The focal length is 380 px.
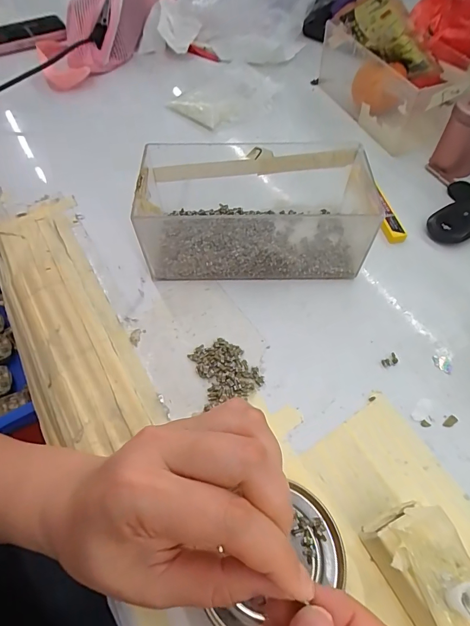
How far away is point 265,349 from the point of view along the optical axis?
0.289 m

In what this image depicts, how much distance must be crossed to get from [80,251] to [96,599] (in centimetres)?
33.0

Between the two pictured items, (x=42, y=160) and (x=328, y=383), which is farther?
(x=42, y=160)

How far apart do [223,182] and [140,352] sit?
16.9 centimetres

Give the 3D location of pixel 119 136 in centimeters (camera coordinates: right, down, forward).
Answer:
(-16.1, -24.4, 53.1)

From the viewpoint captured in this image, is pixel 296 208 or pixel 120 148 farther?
pixel 120 148

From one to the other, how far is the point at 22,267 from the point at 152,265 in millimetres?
116

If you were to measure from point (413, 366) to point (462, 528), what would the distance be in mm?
104

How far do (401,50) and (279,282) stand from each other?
319 mm

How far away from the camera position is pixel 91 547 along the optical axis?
0.491 ft

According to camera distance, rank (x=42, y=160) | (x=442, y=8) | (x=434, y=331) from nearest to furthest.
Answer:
1. (x=434, y=331)
2. (x=442, y=8)
3. (x=42, y=160)

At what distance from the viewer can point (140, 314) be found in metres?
0.307

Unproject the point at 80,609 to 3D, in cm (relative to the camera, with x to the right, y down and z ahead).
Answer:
(-14.4, 27.6, 35.6)

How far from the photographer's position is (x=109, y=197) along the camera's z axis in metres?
0.587

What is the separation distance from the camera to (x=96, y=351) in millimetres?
279

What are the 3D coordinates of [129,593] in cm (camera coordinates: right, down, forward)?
(-4.3, 11.4, 15.5)

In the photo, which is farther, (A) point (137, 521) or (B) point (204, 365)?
(B) point (204, 365)

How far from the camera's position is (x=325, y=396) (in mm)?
266

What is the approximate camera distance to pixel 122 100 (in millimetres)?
524

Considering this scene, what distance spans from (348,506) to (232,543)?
0.395 ft

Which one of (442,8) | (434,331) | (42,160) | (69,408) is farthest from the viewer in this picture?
(42,160)

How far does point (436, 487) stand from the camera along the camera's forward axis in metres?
0.233

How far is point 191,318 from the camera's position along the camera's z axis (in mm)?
304
